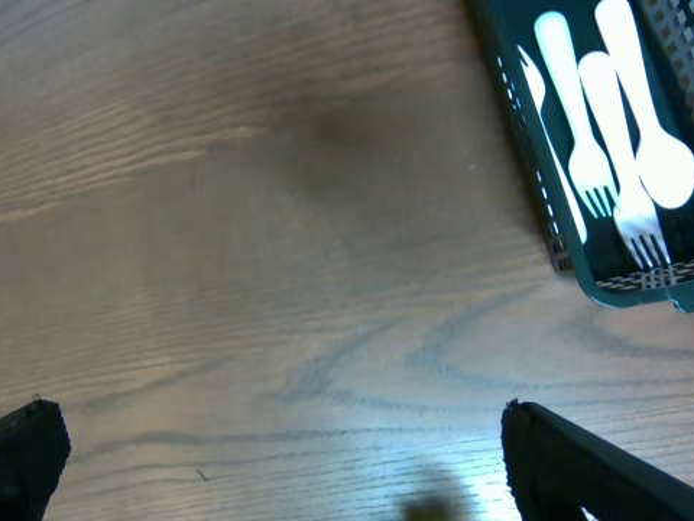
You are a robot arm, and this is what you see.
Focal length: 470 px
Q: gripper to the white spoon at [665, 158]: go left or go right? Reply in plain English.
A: Right, as far as I can tell.
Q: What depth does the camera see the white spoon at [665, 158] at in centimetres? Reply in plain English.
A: I'd estimate 32.2cm.
